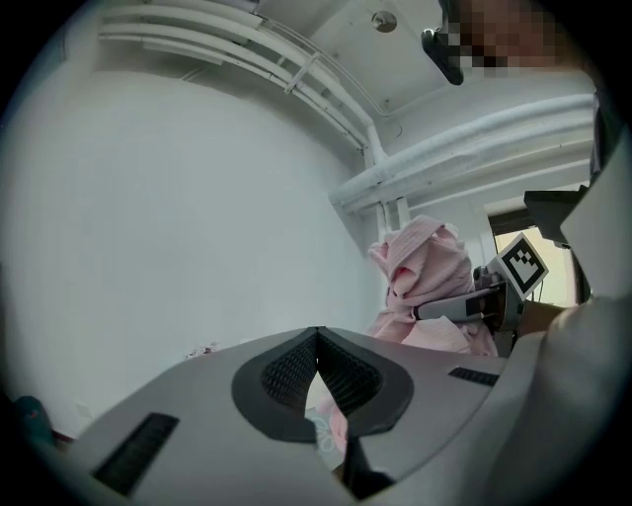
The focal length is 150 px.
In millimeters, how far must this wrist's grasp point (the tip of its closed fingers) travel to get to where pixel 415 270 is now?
130

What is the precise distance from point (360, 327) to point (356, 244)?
80.8 cm

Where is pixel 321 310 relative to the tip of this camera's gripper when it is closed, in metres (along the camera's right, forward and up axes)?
(0.025, 0.940, -0.369)

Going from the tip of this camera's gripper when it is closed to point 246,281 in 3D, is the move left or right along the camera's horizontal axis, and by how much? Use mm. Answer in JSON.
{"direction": "left", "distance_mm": 389}

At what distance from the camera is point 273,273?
862 millimetres

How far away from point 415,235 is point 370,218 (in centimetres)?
146.0

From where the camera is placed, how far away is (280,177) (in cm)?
98.8

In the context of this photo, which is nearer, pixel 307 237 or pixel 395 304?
pixel 395 304

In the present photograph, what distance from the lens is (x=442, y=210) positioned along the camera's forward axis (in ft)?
3.209

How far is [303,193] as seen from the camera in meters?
1.102

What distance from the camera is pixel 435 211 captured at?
1020 millimetres

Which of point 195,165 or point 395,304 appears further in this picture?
point 195,165

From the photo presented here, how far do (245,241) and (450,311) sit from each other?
34.07 inches

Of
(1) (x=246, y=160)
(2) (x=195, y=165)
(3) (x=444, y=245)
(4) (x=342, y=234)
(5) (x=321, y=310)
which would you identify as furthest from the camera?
(4) (x=342, y=234)

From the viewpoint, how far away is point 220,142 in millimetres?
727

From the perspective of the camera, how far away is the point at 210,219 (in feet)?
2.212

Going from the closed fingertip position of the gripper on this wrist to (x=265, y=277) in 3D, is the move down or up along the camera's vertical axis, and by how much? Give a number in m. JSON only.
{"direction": "down", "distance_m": 0.085}

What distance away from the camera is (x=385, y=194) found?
3.583 ft

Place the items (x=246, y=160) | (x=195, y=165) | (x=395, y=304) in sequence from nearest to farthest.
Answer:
(x=395, y=304) → (x=195, y=165) → (x=246, y=160)

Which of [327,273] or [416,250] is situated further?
[327,273]

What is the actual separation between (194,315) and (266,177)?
36.06 inches

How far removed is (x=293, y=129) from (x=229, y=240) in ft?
3.845

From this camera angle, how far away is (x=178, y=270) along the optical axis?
1.781 feet

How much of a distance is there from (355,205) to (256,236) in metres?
0.917

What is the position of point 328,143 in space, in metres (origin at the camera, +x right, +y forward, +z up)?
(0.125, 1.412, 1.196)

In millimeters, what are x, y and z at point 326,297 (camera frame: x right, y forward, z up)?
(72, 1097, -339)

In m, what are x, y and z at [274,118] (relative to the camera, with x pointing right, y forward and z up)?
(-0.374, 1.012, 1.183)
